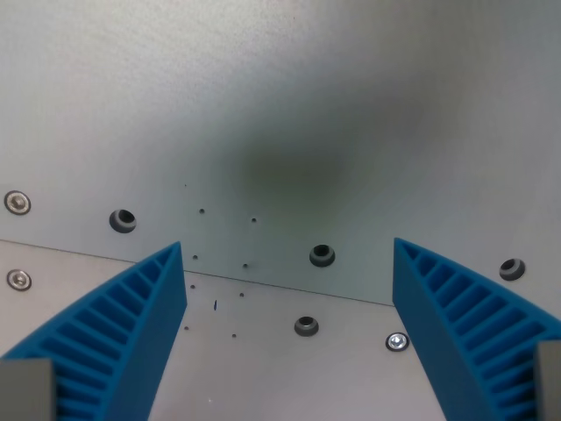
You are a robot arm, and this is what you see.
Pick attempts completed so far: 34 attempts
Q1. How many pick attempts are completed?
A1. 34 attempts

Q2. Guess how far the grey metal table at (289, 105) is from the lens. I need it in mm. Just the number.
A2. 330

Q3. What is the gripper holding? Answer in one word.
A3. Nothing

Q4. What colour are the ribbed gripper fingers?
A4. Blue

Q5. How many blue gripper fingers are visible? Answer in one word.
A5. Two

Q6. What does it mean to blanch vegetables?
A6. Boil briefly, then cool quickly

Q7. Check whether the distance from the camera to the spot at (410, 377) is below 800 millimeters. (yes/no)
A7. Yes

